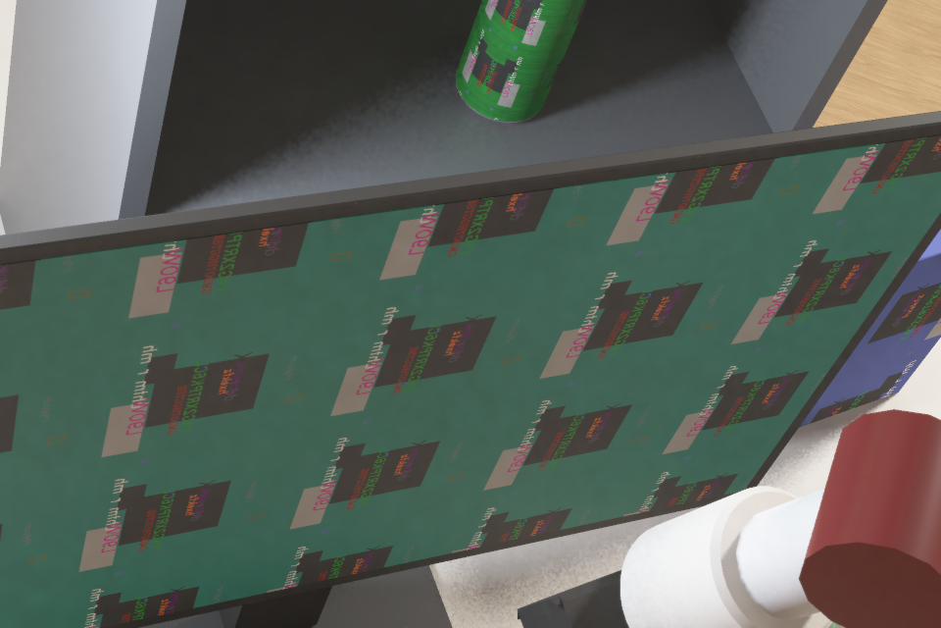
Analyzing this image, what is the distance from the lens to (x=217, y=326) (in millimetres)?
860

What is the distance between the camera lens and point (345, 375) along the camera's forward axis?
93.5cm

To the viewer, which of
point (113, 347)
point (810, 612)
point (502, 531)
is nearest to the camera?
point (810, 612)

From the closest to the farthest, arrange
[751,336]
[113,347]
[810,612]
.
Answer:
1. [810,612]
2. [113,347]
3. [751,336]

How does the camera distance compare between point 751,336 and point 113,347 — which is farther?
point 751,336

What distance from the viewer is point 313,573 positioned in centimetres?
110.9

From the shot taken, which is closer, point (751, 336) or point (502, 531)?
point (751, 336)

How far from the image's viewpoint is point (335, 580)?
3.703 feet

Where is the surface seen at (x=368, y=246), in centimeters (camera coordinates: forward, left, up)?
(84.9, 4.4, 2.9)

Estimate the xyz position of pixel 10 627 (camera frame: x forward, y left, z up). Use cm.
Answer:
(103.3, 23.9, -16.2)

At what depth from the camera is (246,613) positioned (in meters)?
1.15

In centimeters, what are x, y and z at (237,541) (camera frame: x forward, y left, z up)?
(104.2, 12.2, -11.9)

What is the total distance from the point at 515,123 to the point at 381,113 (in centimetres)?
7.7

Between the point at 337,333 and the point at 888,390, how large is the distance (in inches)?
24.65

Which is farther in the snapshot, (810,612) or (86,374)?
(86,374)

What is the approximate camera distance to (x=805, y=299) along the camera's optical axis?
1.04 meters

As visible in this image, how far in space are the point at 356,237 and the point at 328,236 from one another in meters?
0.01

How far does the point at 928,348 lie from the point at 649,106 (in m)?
0.34

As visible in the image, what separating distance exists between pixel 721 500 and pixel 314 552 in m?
0.33

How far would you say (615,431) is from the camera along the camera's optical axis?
109.2 centimetres

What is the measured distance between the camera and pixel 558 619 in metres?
0.83

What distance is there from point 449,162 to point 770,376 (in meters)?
0.21

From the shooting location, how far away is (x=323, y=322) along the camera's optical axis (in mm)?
888
